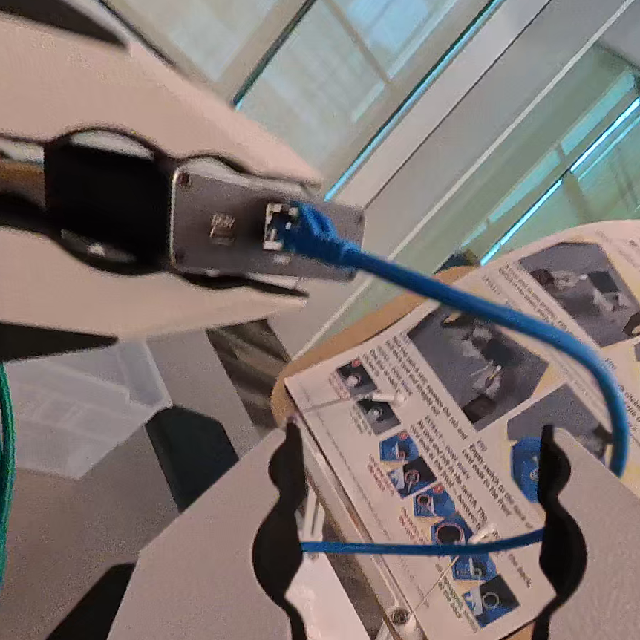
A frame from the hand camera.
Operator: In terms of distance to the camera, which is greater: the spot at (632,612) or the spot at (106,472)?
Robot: the spot at (106,472)
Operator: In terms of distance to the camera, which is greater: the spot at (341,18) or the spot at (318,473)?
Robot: the spot at (341,18)
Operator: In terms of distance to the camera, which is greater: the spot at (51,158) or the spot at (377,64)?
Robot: the spot at (377,64)
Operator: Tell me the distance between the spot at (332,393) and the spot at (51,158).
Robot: about 32.5 cm
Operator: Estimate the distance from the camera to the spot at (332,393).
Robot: about 51.4 cm
